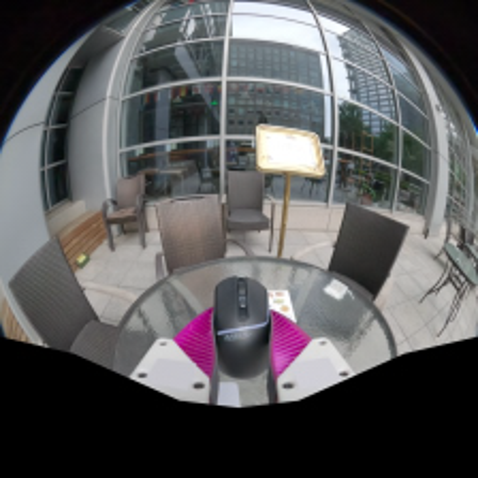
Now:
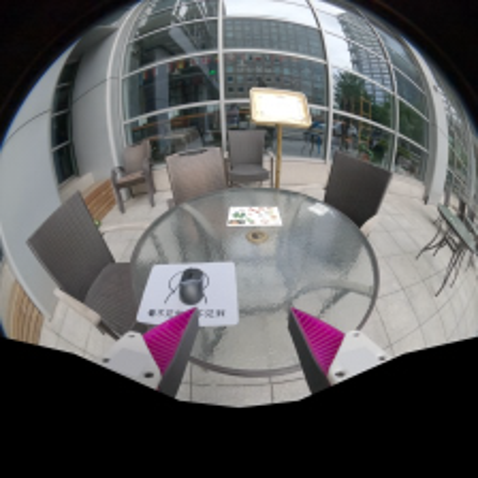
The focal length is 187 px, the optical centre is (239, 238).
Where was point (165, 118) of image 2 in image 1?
[163, 150]
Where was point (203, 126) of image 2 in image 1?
[202, 162]
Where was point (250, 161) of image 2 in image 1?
[249, 205]
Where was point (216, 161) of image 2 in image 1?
[213, 210]
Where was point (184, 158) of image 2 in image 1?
[177, 205]
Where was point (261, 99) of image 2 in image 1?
[269, 140]
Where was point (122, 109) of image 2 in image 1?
[119, 136]
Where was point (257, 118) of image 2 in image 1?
[263, 164]
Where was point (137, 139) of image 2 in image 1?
[133, 170]
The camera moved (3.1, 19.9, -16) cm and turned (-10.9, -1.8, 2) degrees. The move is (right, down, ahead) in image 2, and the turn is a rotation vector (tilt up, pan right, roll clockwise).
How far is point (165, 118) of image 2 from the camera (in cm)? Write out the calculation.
Match in image 1: (163, 150)
Lens distortion: too large to triangulate
Depth ≈ 249.9 cm
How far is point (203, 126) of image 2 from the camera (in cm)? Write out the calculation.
Match in image 1: (202, 162)
Lens distortion: too large to triangulate
Depth ≈ 263.6 cm
